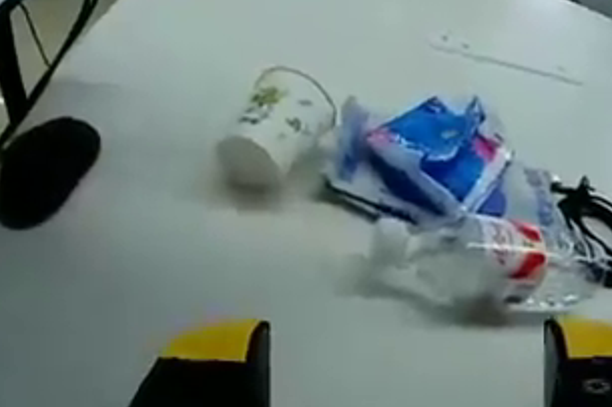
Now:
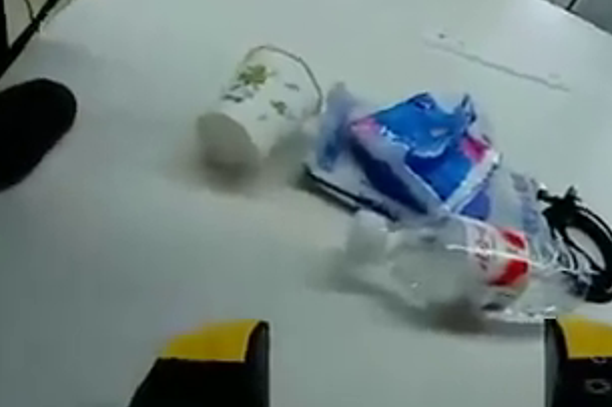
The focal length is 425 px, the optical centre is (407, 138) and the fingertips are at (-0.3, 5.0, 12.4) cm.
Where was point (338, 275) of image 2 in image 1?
[365, 281]
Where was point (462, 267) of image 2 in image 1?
[482, 264]
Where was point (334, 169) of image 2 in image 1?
[353, 179]
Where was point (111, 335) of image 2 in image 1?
[140, 351]
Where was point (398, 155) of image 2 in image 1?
[413, 161]
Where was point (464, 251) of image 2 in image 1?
[482, 248]
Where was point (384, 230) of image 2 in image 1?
[405, 234]
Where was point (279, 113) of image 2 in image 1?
[296, 130]
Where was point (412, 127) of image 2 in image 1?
[424, 132]
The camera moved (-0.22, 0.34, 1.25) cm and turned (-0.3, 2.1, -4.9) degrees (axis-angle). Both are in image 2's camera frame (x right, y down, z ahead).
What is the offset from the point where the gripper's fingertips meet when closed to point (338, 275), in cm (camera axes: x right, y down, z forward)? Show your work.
In image 1: (365, 281)
Lens distortion: small
Without the rotation = (365, 281) rotated by (0.3, -2.1, 4.9) degrees = (337, 274)
Parallax in x = 337 − 338 = -1 px, too small to triangulate
Depth ≈ 25.7 cm
Right of the camera ≈ -4.4 cm
Down from the camera ≈ 8.7 cm
From the fingertips = (right, down, depth) − fingertips = (-4.4, 8.7, 25.7) − (-0.3, 5.0, 12.4) = (-4.1, 3.7, 13.3) cm
Would closing now pinch that exact spot? no
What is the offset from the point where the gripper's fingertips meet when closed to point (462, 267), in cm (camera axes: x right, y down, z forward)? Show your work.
In image 1: (482, 264)
Lens distortion: small
Without the rotation = (482, 264) rotated by (0.3, -2.1, 4.9) degrees = (455, 266)
Parallax in x = 455 − 462 = -7 px, too small to triangulate
Depth ≈ 24.5 cm
Right of the camera ≈ 3.3 cm
Down from the camera ≈ 7.7 cm
From the fingertips = (right, down, depth) − fingertips = (3.3, 7.7, 24.5) − (-0.3, 5.0, 12.4) = (3.6, 2.7, 12.1) cm
Would closing now pinch that exact spot? no
